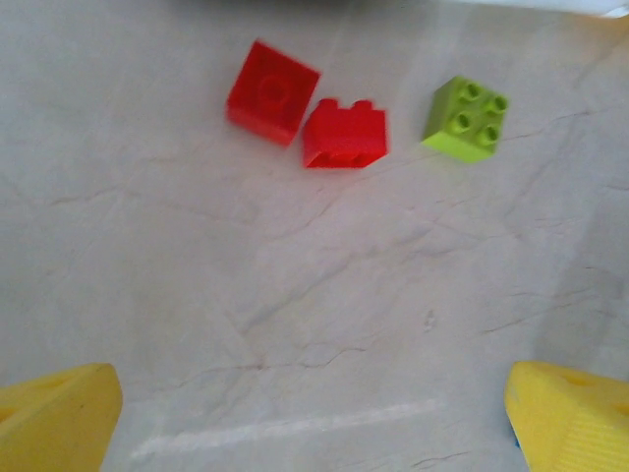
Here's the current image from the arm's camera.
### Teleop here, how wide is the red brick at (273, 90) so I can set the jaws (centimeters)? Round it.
Approx. 3cm.

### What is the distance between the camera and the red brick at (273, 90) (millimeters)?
Approx. 164mm.

